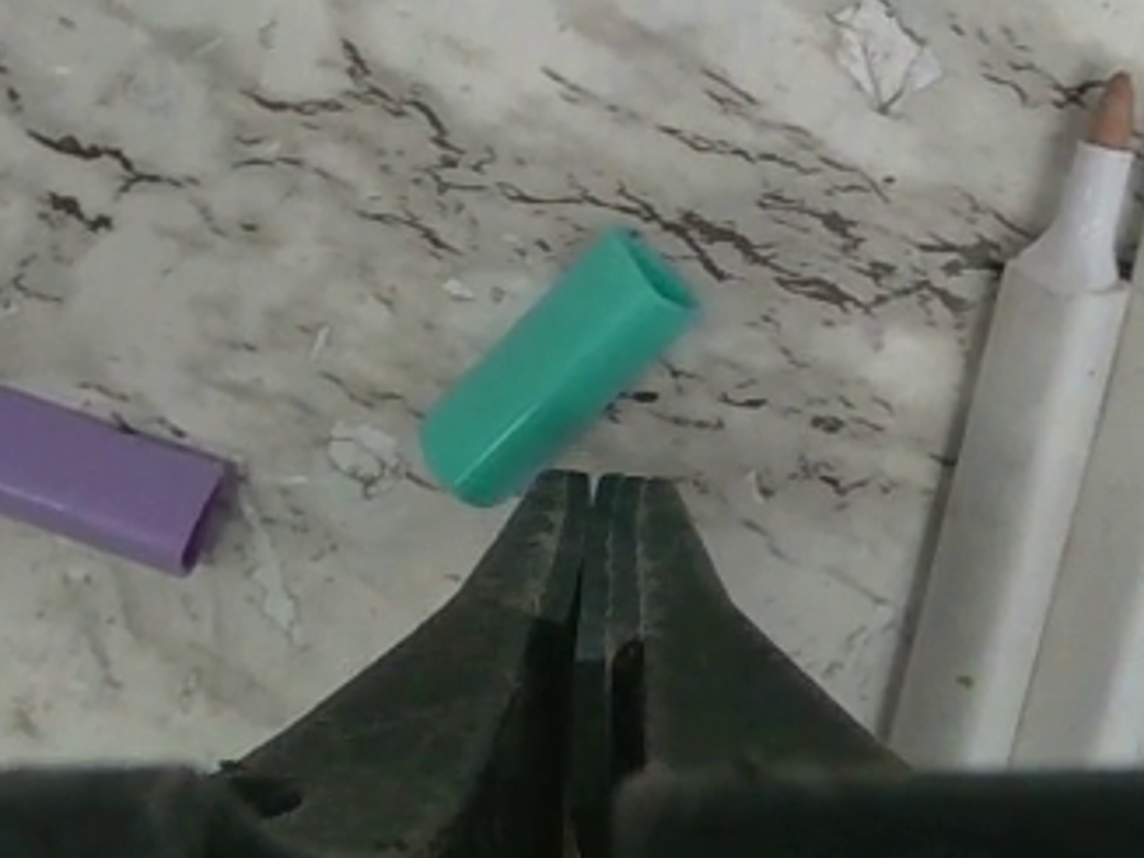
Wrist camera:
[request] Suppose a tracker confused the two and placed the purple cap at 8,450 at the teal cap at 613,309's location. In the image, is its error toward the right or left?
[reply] right
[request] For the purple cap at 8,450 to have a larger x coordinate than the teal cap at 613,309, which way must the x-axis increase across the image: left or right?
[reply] left
